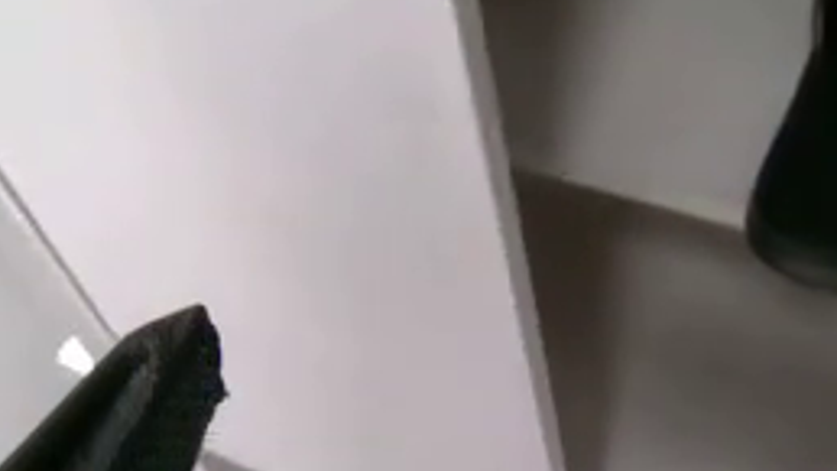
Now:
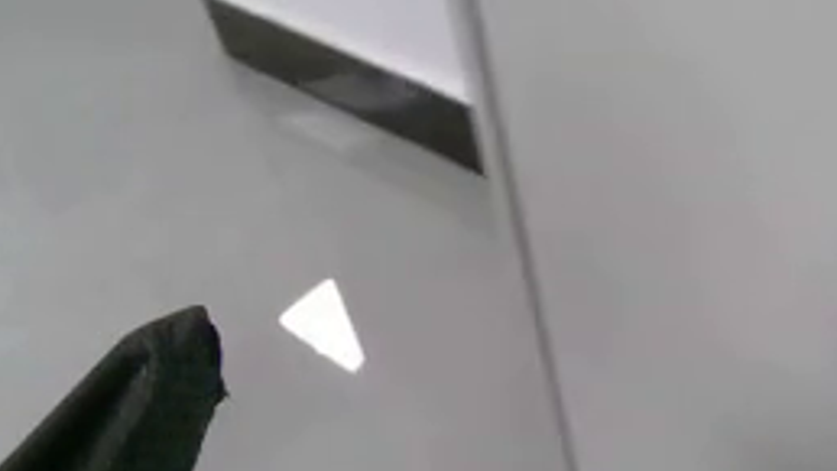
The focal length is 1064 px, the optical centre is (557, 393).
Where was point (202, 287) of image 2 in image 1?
out of view
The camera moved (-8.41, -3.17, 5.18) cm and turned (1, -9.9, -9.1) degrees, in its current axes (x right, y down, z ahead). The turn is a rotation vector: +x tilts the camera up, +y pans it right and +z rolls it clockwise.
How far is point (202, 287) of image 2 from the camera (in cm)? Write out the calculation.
Same point in image 1: out of view, so can't triangulate
Depth ≈ 68.9 cm
